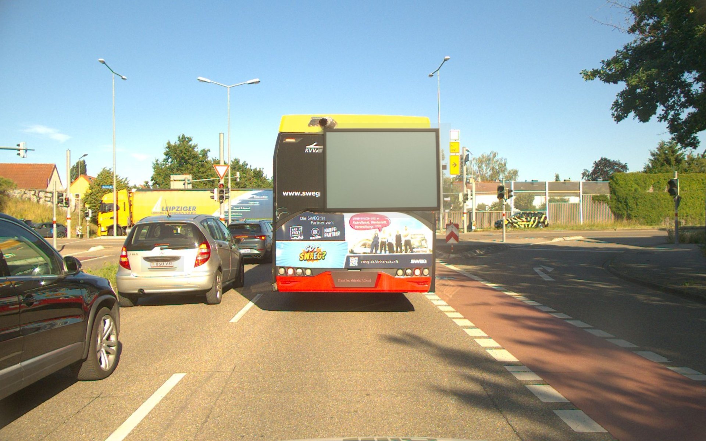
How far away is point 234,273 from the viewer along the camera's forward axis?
484 inches

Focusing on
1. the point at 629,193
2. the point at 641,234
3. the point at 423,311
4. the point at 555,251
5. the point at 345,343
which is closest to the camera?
the point at 345,343

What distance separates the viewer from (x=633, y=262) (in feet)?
60.3

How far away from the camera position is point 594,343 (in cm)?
746

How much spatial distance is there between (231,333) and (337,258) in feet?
6.43

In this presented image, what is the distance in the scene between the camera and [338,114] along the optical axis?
30.0ft

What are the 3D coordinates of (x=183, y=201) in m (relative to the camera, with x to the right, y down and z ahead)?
(-14.87, -1.21, 50.37)

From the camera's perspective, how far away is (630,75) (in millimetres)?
14019

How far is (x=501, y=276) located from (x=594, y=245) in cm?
1529

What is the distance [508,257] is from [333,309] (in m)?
14.3

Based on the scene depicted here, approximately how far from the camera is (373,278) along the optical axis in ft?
30.1

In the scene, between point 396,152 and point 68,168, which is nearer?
point 396,152

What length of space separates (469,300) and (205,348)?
18.7 feet

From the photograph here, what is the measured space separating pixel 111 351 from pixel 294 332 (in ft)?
8.65

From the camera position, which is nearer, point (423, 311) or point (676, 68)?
point (423, 311)

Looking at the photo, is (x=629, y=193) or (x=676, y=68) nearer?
(x=676, y=68)

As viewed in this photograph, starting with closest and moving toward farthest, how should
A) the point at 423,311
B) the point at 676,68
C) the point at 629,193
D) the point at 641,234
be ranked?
the point at 423,311 < the point at 676,68 < the point at 641,234 < the point at 629,193

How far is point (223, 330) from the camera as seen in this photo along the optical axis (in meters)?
8.11

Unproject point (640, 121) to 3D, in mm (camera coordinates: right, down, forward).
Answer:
(7157, -2298, 15069)

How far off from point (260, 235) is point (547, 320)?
11948mm

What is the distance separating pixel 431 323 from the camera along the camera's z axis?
864 centimetres

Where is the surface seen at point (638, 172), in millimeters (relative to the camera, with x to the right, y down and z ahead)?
(31354, -4767, 66453)

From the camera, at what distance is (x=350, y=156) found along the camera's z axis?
9.04m
